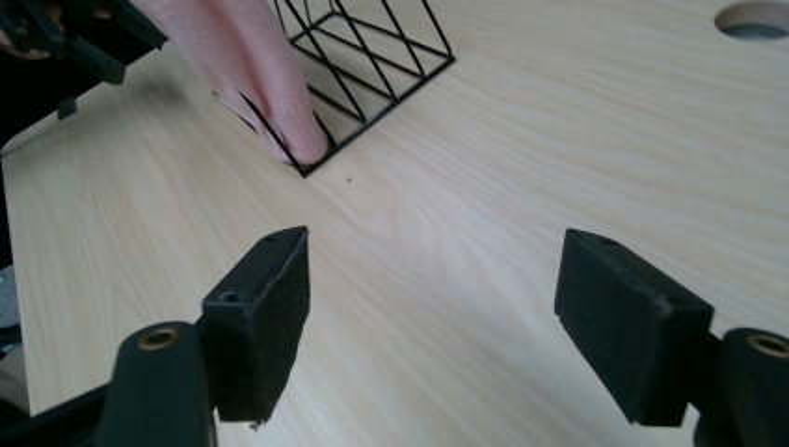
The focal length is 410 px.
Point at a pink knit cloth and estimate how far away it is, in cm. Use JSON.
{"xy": [226, 34], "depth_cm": 24.9}
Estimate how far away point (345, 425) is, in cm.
19.4
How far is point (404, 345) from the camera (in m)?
0.209
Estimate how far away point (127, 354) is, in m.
0.061
